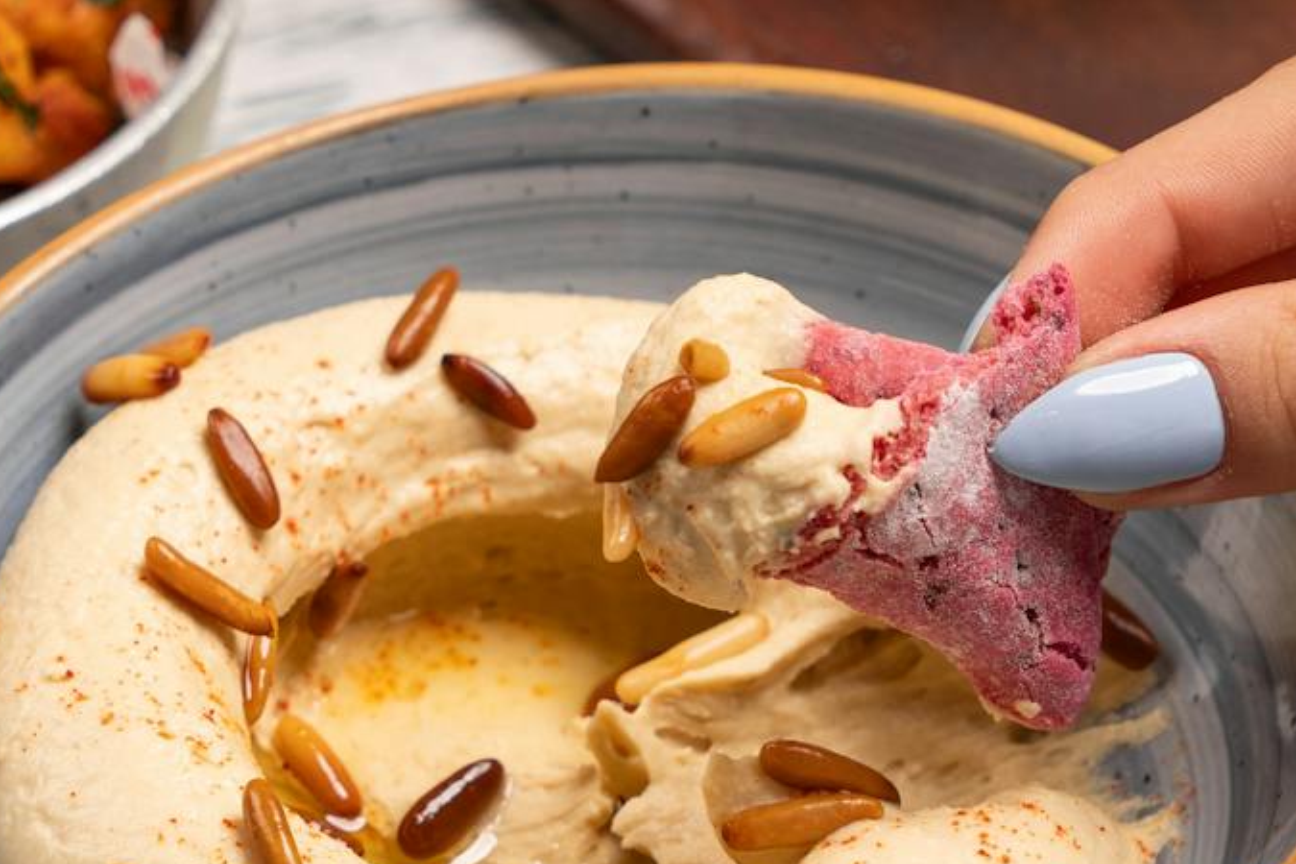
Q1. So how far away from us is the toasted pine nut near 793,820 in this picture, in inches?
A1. 16.7 in

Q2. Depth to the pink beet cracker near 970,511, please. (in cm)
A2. 40.8 cm

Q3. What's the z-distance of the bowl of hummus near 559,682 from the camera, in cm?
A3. 45.6 cm

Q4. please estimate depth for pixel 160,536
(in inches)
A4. 16.9 in

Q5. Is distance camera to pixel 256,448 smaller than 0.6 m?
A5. yes

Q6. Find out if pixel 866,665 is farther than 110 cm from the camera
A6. no

